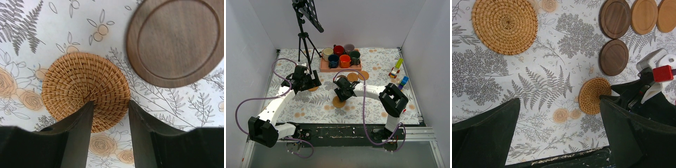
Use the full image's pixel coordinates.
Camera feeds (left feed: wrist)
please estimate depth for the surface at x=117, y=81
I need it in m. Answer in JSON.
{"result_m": 0.140}
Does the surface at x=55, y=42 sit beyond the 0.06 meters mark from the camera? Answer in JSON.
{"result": true}
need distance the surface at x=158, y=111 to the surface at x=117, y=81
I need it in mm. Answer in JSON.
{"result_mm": 62}
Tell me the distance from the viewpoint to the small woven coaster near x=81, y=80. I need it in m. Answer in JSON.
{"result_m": 0.143}
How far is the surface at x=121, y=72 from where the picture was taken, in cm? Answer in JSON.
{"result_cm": 13.9}
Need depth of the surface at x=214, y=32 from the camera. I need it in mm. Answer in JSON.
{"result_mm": 115}
